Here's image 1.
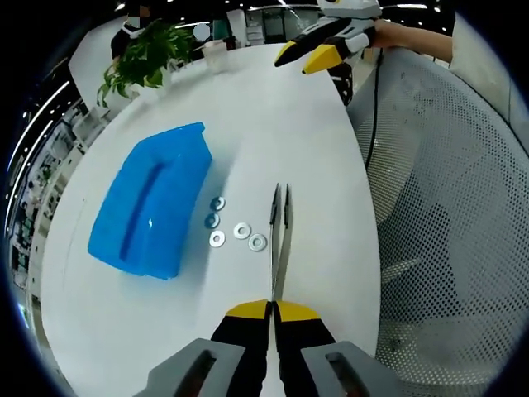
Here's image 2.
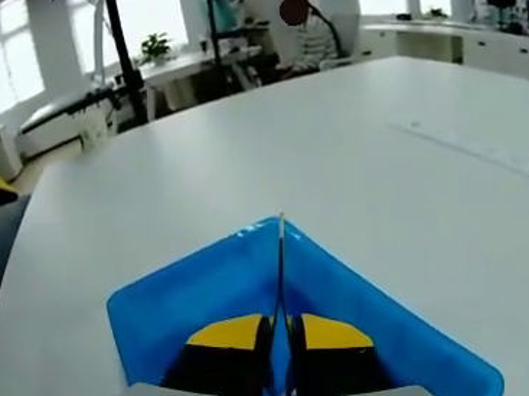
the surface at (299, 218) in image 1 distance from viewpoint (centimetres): 15.7
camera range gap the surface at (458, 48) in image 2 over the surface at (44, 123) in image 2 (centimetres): 232.0
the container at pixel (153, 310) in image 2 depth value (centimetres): 16.6
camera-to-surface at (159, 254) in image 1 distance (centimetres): 11.5
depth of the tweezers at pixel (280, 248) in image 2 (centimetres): 19.4
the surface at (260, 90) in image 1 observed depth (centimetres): 30.6
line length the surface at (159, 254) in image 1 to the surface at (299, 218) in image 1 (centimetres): 12.6
